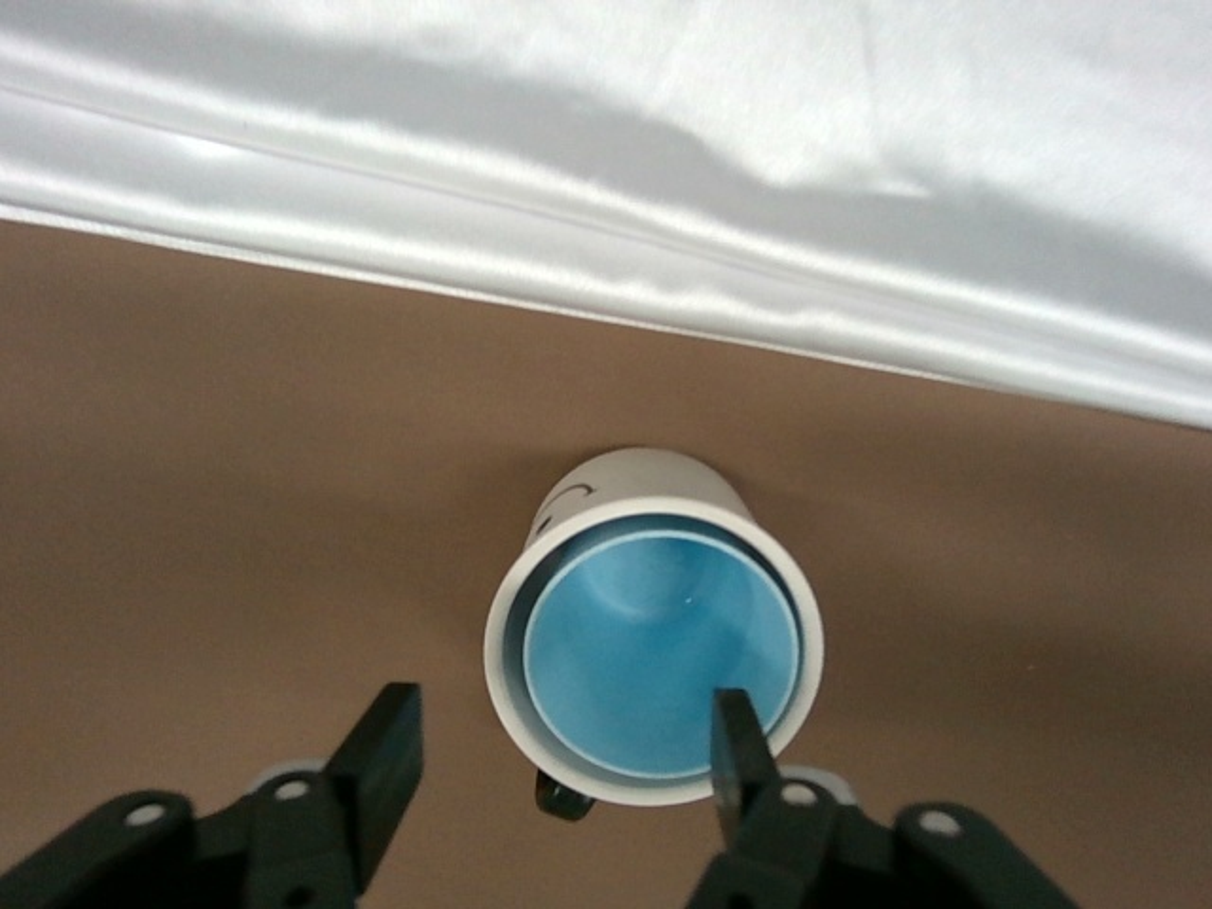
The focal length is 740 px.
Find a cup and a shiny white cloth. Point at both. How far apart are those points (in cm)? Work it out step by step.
Cup: pixel (646, 597), depth ≈ 28.3 cm
Shiny white cloth: pixel (953, 190), depth ≈ 24.5 cm
Offset across the image ≈ 17.6 cm
Depth offset = 28.3 - 24.5 = 3.8 cm
Distance = √(offset across the image² + depth offset²) = √(17.6² + 3.8²) = 18.0 cm
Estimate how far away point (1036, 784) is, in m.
0.307
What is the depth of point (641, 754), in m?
0.210
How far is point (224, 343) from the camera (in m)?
0.266
